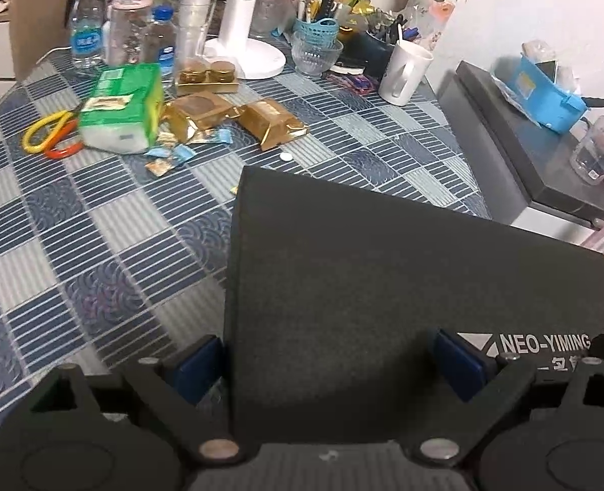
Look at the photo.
The point at (335, 74): how much farther than the point at (138, 388)? Use mm. Leave out the unit.
Answer:
673
The point at (596, 149): how much farther than the point at (481, 319)? Use mm. Leave out the unit.
Answer:
477
The point at (502, 140): how much farther than the point at (422, 357)? Use mm. Leave out the unit.
Answer:
601
So how far away from us is the point at (287, 31) in this picture? Use mm. Leave out the unit.
Answer:
806
Give me the direct distance from the point at (287, 31) to the point at (481, 319). Use mm. Leave out the unit.
Answer:
853
